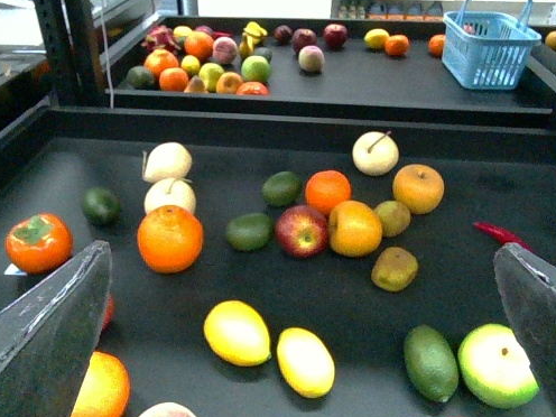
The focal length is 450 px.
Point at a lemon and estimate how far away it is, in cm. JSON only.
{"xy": [306, 360], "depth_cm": 50.7}
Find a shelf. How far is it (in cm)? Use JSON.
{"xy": [38, 176], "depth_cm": 90.9}
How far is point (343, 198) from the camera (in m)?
0.75
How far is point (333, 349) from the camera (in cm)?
55.7
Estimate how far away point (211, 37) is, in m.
1.59
